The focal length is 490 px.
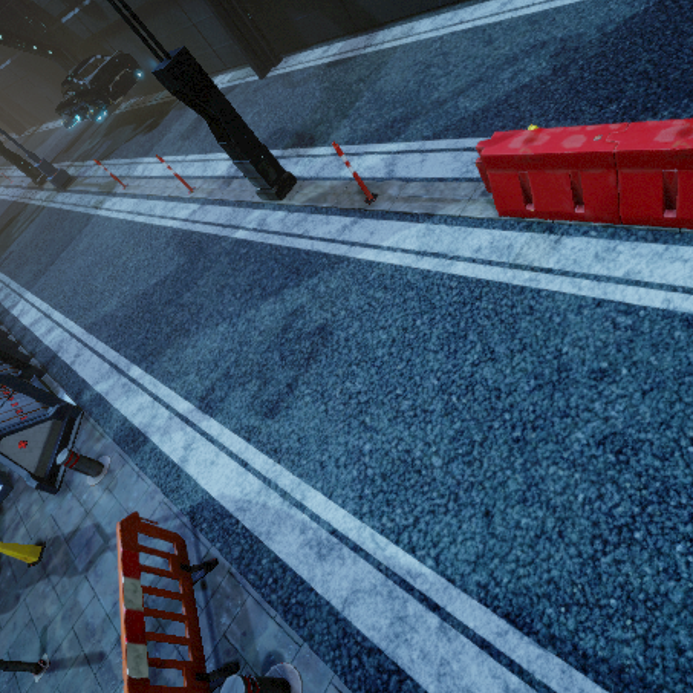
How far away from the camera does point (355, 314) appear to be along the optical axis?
6116 millimetres

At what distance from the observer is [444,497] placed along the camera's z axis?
4067mm

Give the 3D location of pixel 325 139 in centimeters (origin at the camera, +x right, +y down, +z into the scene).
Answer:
(-33, -379, 942)

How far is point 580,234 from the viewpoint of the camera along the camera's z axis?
4848 mm

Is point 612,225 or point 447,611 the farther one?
point 612,225

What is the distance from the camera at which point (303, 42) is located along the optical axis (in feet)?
42.4

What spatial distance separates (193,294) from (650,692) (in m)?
8.20

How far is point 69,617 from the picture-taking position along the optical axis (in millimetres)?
5978

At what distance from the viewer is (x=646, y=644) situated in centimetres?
274

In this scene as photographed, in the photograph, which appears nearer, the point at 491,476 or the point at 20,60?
the point at 491,476

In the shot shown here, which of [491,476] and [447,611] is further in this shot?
[491,476]

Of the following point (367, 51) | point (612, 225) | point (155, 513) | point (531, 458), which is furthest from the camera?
point (367, 51)

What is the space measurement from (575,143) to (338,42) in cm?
947

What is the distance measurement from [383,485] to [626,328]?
2568 mm

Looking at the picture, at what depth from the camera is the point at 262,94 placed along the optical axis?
42.5 feet

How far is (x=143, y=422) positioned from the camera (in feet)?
24.5

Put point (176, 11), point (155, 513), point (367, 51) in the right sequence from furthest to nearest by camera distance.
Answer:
1. point (176, 11)
2. point (367, 51)
3. point (155, 513)

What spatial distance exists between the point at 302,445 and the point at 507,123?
5.00m

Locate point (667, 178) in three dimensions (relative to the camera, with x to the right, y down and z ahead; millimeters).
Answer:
(2723, -1415, 3957)

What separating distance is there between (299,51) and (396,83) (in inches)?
215

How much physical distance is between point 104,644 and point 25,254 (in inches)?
596

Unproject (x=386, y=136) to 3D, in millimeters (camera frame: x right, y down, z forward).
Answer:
(700, -3391, 8193)

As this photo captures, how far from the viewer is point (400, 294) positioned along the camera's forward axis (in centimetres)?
586
